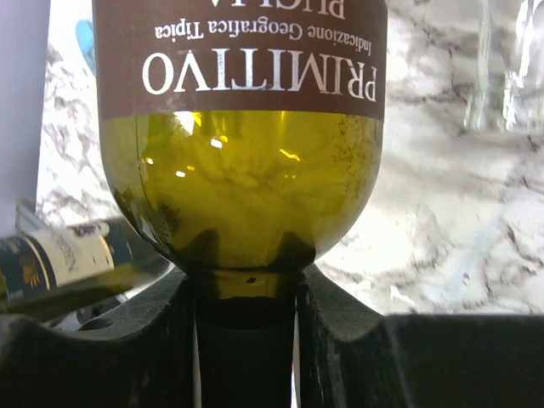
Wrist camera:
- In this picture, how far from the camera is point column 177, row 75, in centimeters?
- about 7 centimeters
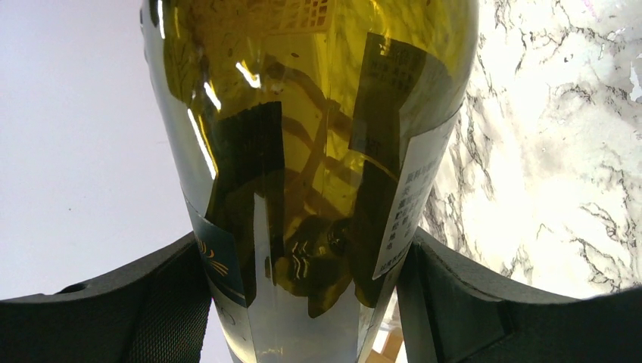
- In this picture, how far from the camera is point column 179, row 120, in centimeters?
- about 6 centimeters
